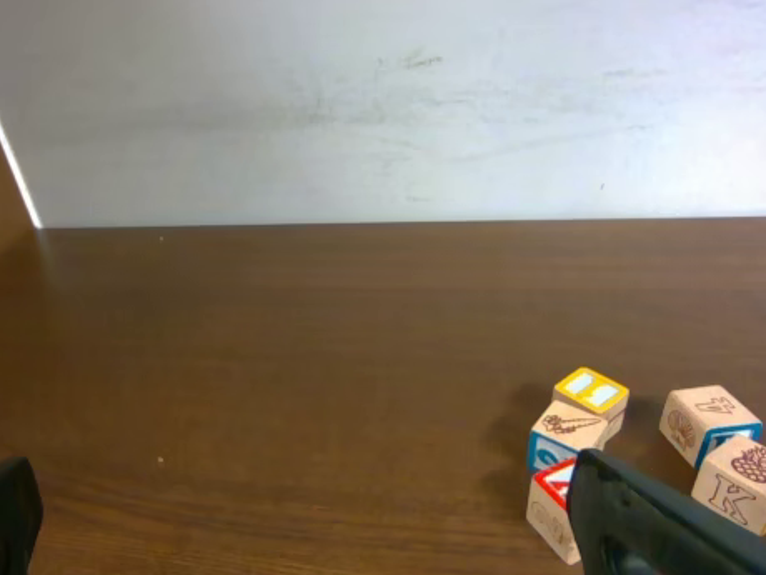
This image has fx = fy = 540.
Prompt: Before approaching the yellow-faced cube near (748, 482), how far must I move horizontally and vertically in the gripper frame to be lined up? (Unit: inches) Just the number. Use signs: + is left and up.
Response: (-8.0, -4.6)

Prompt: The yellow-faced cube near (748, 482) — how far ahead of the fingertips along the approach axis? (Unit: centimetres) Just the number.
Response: 11.3

